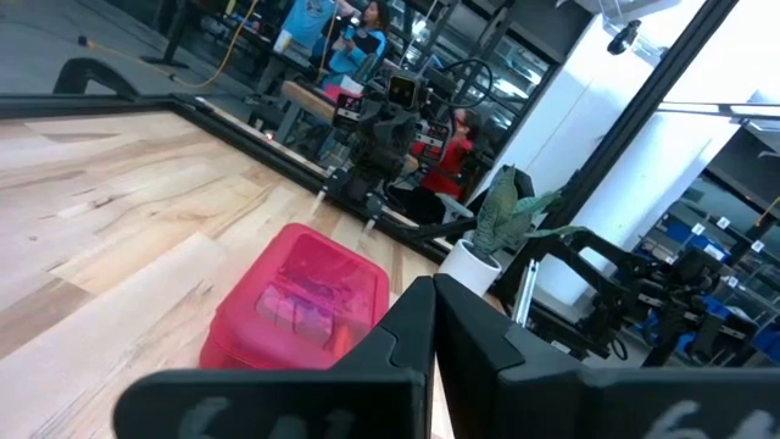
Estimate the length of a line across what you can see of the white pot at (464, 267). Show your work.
Physical size ≈ 9.1 cm
Edges: (448, 253), (491, 281)
Size in the image = √((491 - 448)² + (281 - 253)²) = 51 px
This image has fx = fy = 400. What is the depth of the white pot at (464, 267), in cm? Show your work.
Distance = focal length · physical size / size in the image = 400 · 9.1 / 51 = 71.4 cm
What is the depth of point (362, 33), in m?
3.34
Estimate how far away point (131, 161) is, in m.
0.49
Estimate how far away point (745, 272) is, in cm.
375.3
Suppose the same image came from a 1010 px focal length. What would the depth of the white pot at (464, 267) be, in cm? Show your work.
Distance = focal length · physical size / size in the image = 1010 · 9.1 / 51 = 180.2 cm
